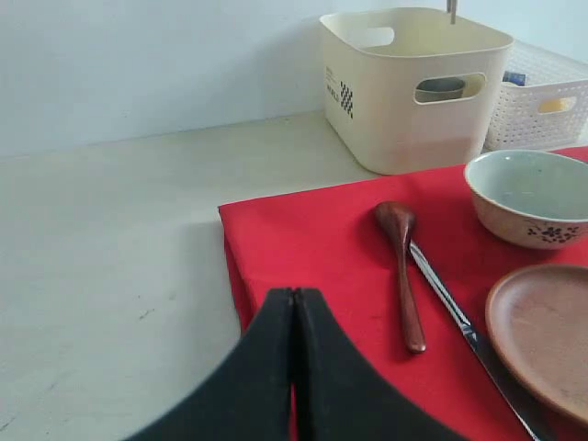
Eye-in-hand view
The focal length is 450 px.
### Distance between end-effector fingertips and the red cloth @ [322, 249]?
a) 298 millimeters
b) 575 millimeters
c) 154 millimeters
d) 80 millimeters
a

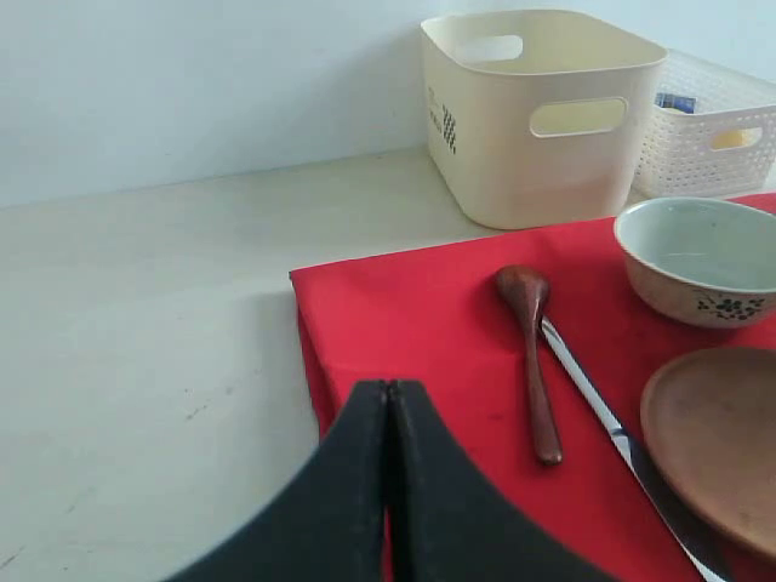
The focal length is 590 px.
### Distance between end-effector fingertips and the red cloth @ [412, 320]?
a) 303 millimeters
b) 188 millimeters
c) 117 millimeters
a

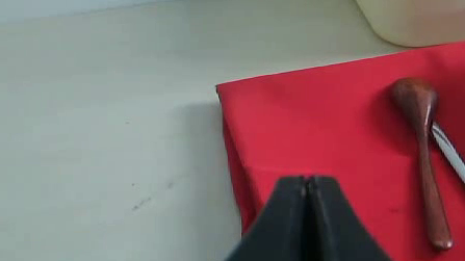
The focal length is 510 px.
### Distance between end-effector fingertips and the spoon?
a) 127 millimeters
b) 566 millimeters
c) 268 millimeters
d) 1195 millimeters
c

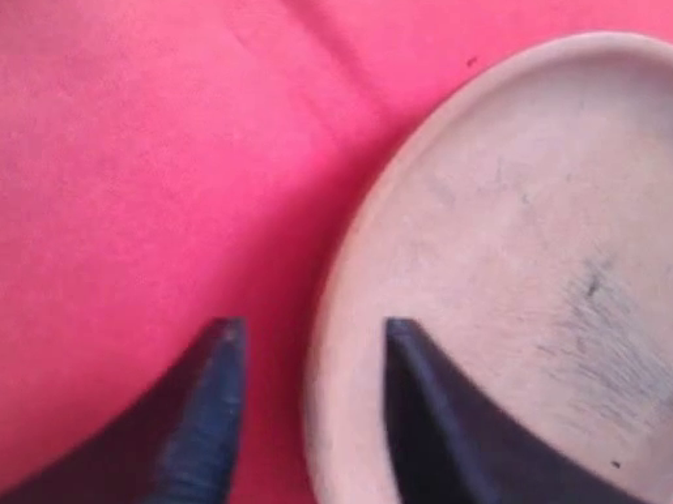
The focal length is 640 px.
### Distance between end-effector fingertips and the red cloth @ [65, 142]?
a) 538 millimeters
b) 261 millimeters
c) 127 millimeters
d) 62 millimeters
d

